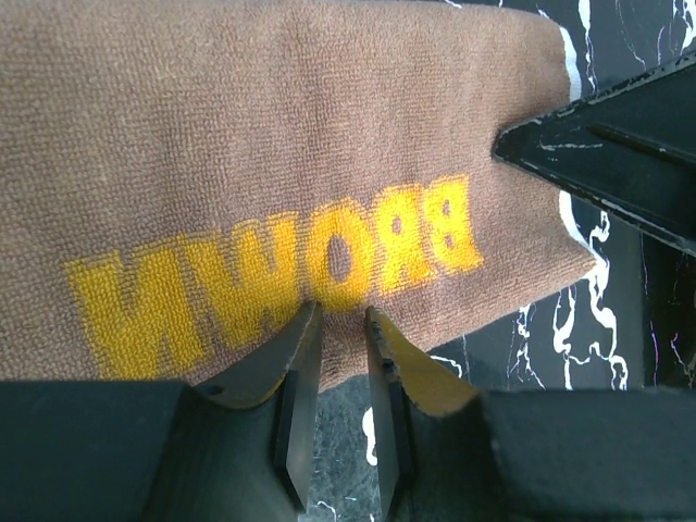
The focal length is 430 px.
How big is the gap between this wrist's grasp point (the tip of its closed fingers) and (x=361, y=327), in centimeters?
0.9

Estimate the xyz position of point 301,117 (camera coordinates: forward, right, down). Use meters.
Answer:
(0.131, -0.015, -0.046)

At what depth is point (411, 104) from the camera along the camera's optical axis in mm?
153

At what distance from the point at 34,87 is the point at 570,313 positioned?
0.861 ft

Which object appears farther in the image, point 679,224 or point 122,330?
point 679,224

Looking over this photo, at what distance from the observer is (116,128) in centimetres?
10.6

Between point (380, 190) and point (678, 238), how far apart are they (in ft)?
0.34

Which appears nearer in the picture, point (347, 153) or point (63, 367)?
point (63, 367)

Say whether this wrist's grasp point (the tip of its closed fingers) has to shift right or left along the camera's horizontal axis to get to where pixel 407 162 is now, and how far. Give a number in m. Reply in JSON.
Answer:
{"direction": "right", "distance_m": 0.023}

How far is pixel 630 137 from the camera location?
14.7 cm

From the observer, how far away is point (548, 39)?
200 mm

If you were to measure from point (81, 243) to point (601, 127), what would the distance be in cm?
17.2

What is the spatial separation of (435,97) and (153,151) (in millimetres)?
102

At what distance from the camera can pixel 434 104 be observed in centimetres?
15.8

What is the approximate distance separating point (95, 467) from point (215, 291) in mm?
98

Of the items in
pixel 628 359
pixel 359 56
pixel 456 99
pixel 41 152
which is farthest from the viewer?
pixel 628 359

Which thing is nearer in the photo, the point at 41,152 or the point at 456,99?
the point at 41,152

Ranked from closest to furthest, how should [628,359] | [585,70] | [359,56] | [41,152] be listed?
[41,152], [359,56], [585,70], [628,359]

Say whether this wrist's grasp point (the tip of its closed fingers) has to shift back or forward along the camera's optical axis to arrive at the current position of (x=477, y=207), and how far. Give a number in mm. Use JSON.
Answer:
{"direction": "forward", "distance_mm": 29}

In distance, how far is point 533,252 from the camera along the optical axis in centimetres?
18.5

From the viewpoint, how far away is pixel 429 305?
16.6 centimetres

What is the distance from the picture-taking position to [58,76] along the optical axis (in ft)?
0.33

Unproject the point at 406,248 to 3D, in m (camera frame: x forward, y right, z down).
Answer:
(0.160, 0.021, -0.006)

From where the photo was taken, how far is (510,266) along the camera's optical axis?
0.594 feet

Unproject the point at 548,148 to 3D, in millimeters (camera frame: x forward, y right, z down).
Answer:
(165, 78, -46)

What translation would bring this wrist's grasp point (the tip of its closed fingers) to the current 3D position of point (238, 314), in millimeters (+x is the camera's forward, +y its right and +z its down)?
(-19, -32, -4)

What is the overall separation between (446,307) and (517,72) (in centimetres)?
10.8
